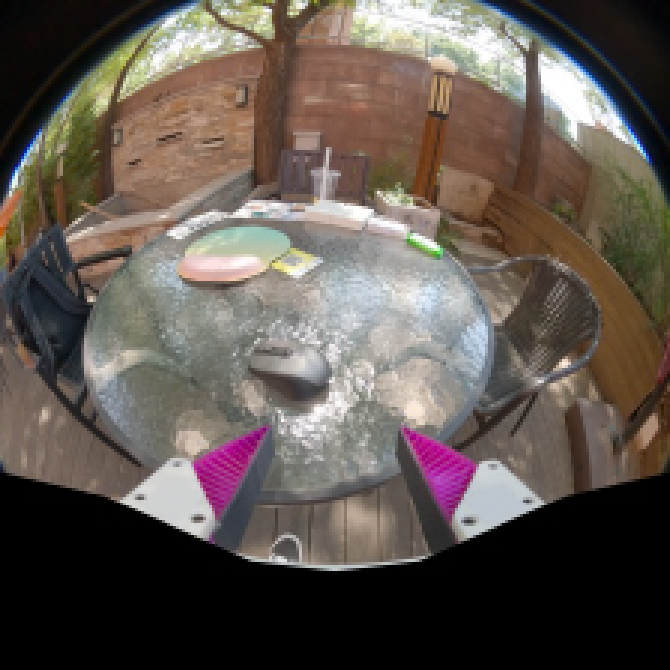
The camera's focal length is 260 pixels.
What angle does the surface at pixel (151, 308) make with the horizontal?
about 0 degrees
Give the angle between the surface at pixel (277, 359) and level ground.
about 21 degrees
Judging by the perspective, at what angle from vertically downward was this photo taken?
about 45 degrees
